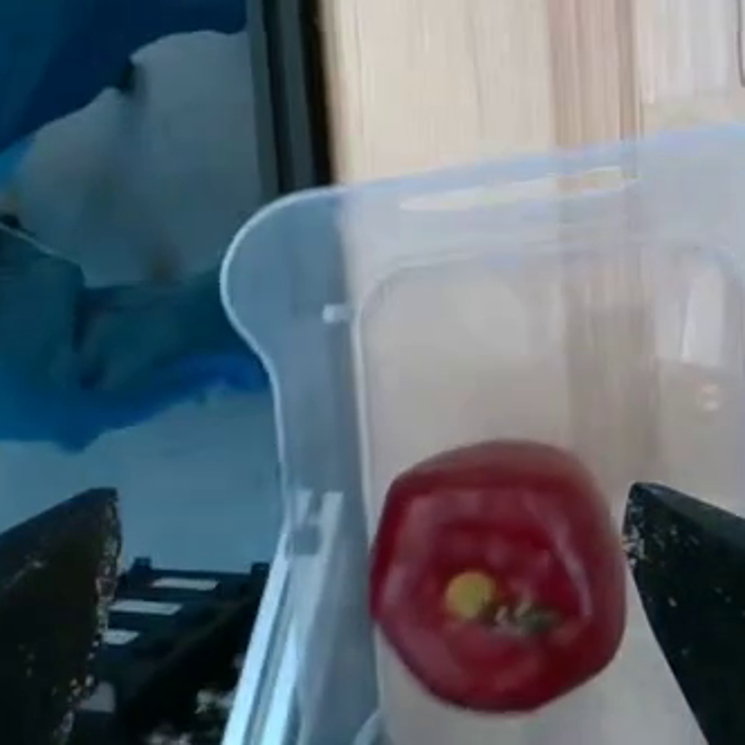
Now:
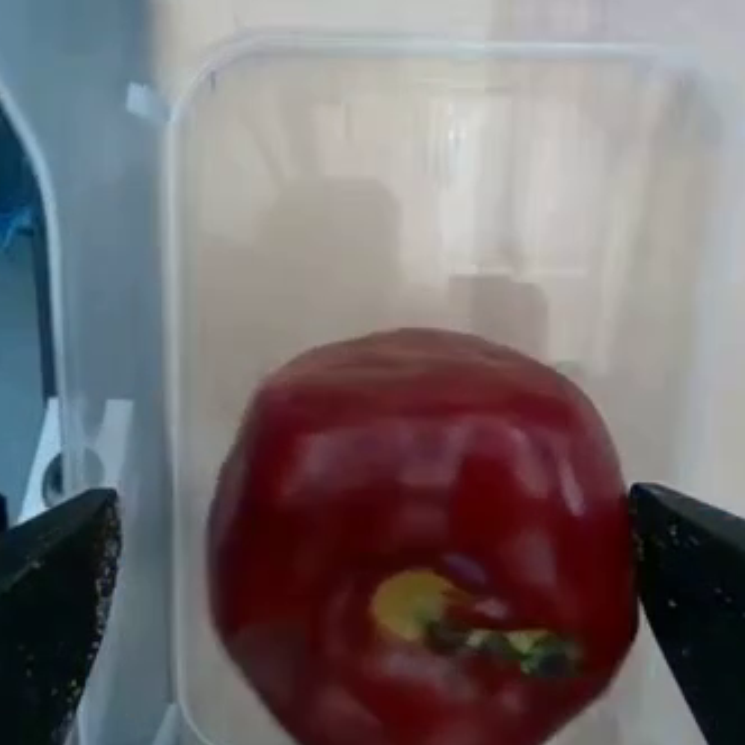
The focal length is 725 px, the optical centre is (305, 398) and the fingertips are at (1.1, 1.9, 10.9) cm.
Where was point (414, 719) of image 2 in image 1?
[479, 667]
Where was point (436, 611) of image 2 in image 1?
[484, 599]
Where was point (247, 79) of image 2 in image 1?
[403, 285]
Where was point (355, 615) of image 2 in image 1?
[437, 604]
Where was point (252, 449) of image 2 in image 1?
[386, 513]
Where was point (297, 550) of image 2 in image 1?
[403, 569]
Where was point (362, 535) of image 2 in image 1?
[439, 555]
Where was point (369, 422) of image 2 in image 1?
[445, 489]
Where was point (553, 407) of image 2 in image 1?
[559, 472]
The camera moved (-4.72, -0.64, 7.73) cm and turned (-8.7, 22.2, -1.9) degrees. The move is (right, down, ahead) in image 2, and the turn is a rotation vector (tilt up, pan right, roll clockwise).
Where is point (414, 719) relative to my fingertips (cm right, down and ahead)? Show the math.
Match in image 1: (479, 667)
Lens distortion: small
Without the rotation = (479, 667) rotated by (8.7, -22.2, 1.9) degrees = (185, 544)
Parallax in x = 185 - 414 = -229 px
Pixels from centre = 185 - 305 = -120 px
Depth = (focal length × move right - pixels from centre × move ahead) / parallax = (725 × (-4.72) - (-120) × 7.73) / (-229) = (-3422 - (-927.6)) / (-229) = -2494.4 / (-229) = 10.9 cm
Right of the camera = (x - centre x) × depth / focal length = (414 - 305) × 10.9 / 725 = 1.6 cm
Down from the camera = (y - centre y) × depth / focal length = (719 - 398) × 10.9 / 725 = 4.8 cm
Offset = (right, down, depth) - fingertips = (1.6, 4.8, 10.9) - (1.1, 1.9, 10.9) = (0.5, 2.9, 0.0) cm
Is that point where the fingertips would close? no
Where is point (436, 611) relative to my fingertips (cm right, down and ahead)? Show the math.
Match in image 1: (484, 599)
Lens distortion: small
Without the rotation = (484, 599) rotated by (8.7, -22.2, 1.9) degrees = (193, 482)
Parallax in x = 193 - 436 = -243 px
Pixels from centre = 193 - 305 = -112 px
Depth = (focal length × move right - pixels from centre × move ahead) / parallax = (725 × (-4.72) - (-112) × 7.73) / (-243) = (-3422 - (-865.76)) / (-243) = -2556.24 / (-243) = 10.5 cm
Right of the camera = (x - centre x) × depth / focal length = (436 - 305) × 10.5 / 725 = 1.9 cm
Down from the camera = (y - centre y) × depth / focal length = (611 - 398) × 10.5 / 725 = 3.1 cm
Offset = (right, down, depth) - fingertips = (1.9, 3.1, 10.5) - (1.1, 1.9, 10.9) = (0.8, 1.2, -0.4) cm
Is that point where the fingertips would close? maybe
